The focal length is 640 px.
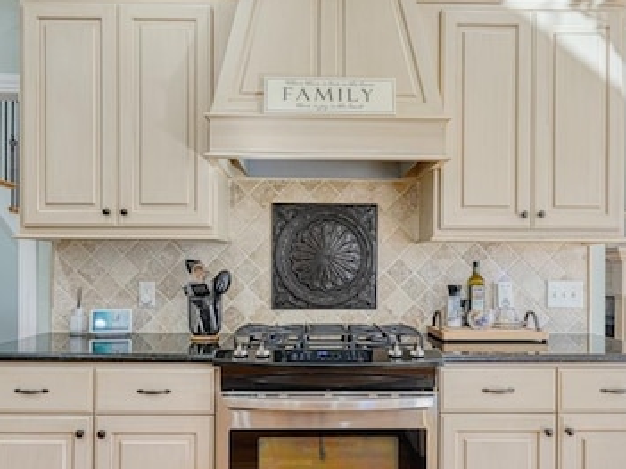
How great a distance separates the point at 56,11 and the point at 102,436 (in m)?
1.68

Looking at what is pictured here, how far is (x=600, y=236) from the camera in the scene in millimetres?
2662

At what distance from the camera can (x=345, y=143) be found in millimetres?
2462

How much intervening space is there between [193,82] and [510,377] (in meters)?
1.70

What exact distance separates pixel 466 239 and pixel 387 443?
908 millimetres

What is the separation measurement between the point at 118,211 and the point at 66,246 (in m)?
0.53

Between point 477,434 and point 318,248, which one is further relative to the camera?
point 318,248

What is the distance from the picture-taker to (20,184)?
266 cm

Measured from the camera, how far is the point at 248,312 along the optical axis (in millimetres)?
2977

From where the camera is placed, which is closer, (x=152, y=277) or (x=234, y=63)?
(x=234, y=63)

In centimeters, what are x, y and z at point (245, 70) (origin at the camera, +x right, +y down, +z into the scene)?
(-26, -62, 251)

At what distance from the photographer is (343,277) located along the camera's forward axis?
9.79ft

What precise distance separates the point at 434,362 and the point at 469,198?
0.76 metres

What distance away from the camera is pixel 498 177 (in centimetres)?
266

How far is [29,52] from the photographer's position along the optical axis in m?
2.66

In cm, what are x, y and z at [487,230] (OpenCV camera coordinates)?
(73, -1, 266)

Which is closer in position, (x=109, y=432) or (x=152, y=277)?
(x=109, y=432)

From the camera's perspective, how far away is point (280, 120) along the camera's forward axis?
246cm

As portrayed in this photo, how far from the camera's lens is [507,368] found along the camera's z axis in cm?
230

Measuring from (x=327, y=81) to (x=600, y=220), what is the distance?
126cm

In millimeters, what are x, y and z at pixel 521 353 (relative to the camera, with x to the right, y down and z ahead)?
(770, 441, 2326)
